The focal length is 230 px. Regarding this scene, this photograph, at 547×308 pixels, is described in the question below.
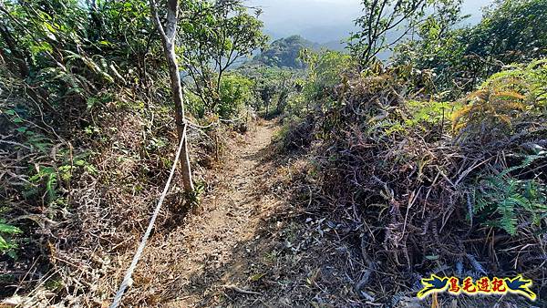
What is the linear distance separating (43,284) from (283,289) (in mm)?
2287

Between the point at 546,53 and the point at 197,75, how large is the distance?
9.22 meters

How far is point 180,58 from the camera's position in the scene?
171 inches

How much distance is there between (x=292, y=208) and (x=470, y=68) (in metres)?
4.02

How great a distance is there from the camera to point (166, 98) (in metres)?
4.63

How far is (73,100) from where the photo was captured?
126 inches

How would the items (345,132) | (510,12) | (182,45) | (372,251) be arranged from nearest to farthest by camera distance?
1. (372,251)
2. (345,132)
3. (510,12)
4. (182,45)

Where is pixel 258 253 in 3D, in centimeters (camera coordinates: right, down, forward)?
(-18, 123, 282)

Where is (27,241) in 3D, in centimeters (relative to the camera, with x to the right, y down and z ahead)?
(-242, 87, 227)

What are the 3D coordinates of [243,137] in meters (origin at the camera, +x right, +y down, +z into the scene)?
(-1.34, -0.76, 10.37)

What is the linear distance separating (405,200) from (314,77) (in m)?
4.60

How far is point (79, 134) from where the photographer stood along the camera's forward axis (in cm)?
309

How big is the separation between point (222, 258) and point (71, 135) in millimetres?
2574

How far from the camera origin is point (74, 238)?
8.23 ft

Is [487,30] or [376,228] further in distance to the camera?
[487,30]

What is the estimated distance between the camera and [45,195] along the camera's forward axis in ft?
8.06

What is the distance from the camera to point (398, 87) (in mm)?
3096

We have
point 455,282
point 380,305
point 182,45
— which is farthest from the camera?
point 182,45

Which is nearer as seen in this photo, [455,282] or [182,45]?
[455,282]

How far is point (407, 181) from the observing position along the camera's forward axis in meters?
2.23

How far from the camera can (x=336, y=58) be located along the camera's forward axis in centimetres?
488

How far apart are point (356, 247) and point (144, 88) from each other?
167 inches

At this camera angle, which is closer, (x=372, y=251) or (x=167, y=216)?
(x=372, y=251)
